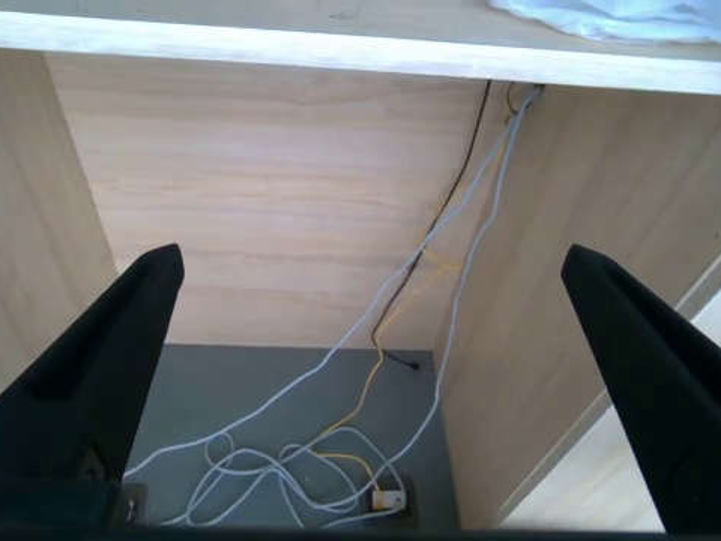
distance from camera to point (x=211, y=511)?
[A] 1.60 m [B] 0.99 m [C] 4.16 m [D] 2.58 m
[B] 0.99 m
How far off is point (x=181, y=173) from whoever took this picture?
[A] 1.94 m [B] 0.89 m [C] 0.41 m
[B] 0.89 m
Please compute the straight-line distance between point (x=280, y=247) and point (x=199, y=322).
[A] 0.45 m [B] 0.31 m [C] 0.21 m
[B] 0.31 m
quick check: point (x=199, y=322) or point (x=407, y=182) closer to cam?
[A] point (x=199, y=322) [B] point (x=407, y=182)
[B] point (x=407, y=182)
